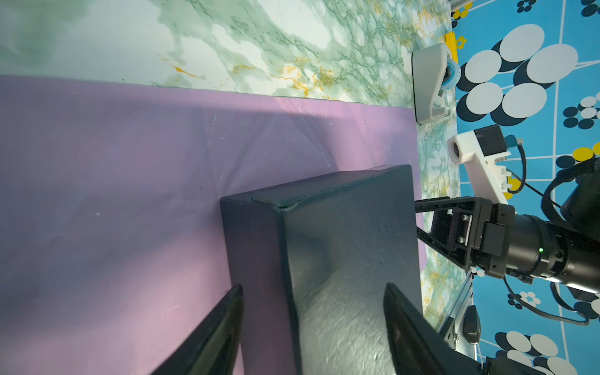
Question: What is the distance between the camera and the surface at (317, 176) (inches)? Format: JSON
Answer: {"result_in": 8}

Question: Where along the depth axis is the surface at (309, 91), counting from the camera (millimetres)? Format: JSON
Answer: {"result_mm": 203}

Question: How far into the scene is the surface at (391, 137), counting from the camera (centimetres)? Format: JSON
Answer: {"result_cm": 32}

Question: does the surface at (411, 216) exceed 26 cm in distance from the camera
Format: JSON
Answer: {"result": false}

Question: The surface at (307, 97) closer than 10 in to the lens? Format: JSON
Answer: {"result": true}

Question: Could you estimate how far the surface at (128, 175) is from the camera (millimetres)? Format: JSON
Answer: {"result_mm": 110}

